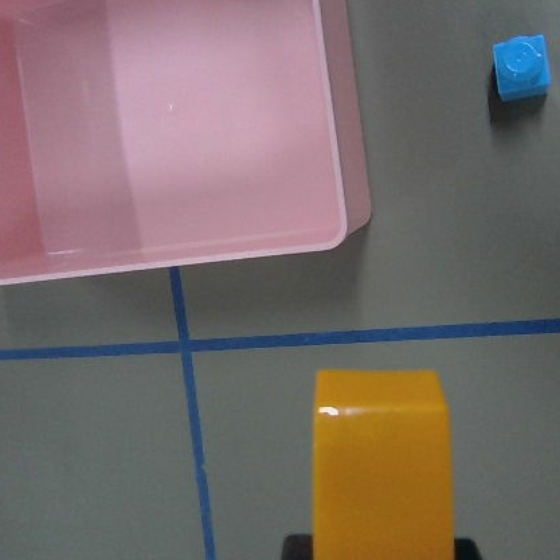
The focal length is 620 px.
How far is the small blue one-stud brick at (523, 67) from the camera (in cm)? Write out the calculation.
Real size ≈ 3.2 cm
Edges: (496, 71), (548, 64)
Size in pixels = √((548 - 496)² + (71 - 64)²) = 52 px
Depth = focal length · real size / size in pixels = 620 · 3.2 / 52 = 38.2 cm
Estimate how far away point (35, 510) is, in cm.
58.1
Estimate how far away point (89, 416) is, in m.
0.555
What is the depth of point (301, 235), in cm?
47.7
